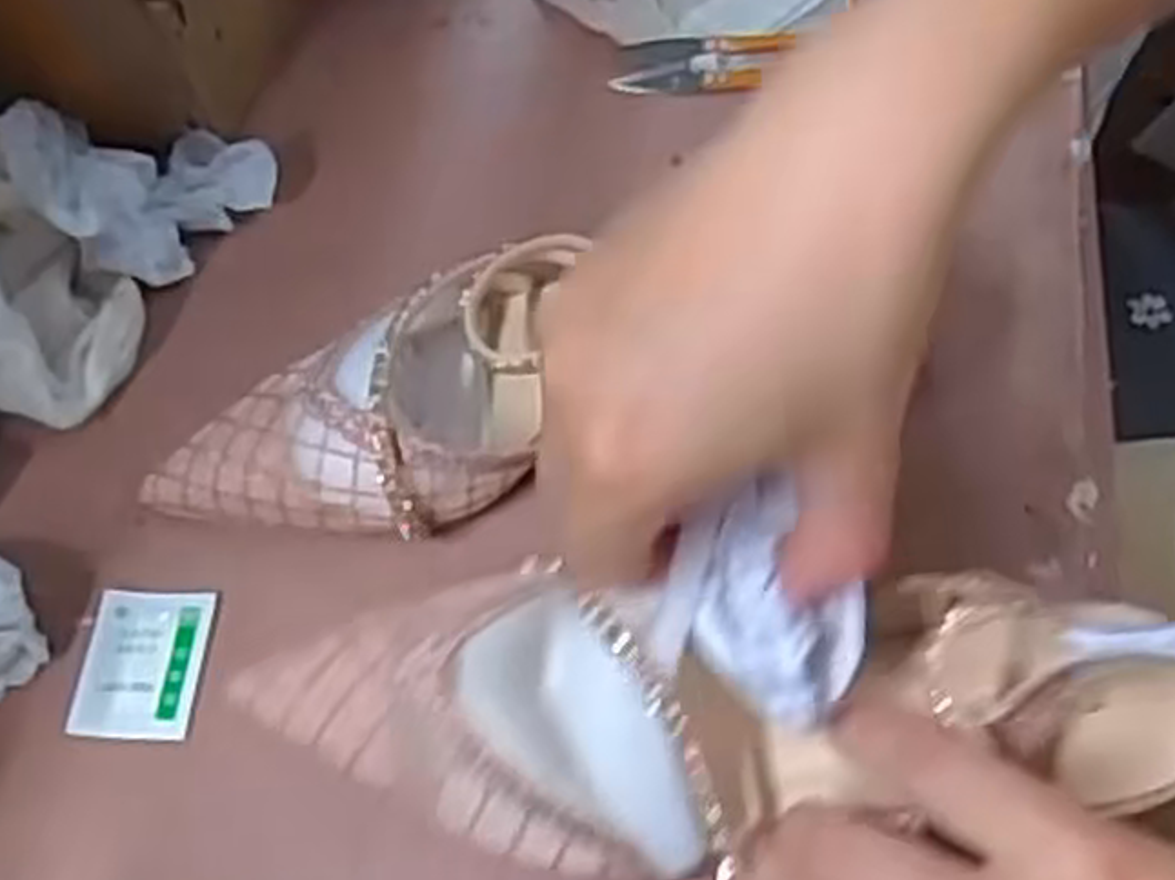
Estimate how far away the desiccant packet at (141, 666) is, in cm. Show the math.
Opposite edges: (140, 590), (140, 742)
Physical size ≈ 4.5 cm
Size in the image = 742 − 590 = 152 px
Focal length ≈ 1420 px
Distance = focal length × physical size / size in the image = 1420 × 4.5 / 152 = 42.0 cm
